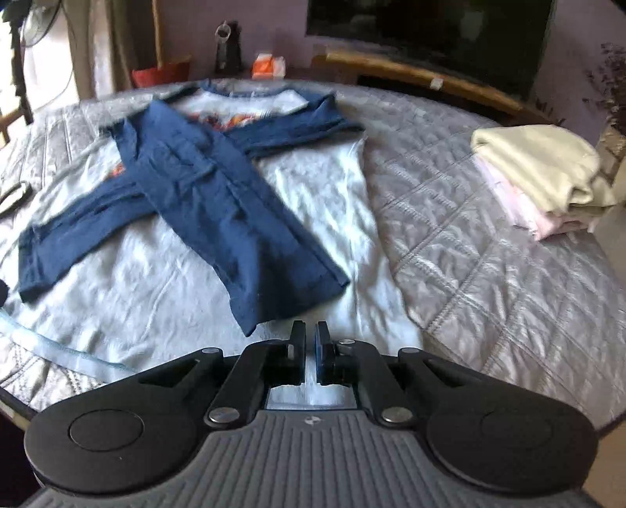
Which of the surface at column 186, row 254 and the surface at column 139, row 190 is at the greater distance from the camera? the surface at column 139, row 190
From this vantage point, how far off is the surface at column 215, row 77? roughly 0.999 meters
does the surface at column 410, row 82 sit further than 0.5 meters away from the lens yes
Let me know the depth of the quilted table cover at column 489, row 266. roughly 0.226 meters
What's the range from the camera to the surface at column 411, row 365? roughly 0.077 meters
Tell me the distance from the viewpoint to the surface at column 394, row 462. roughly 0.042 meters
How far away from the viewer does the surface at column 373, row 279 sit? roughly 0.205 meters
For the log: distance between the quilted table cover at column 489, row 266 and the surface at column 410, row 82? roughly 0.952 meters
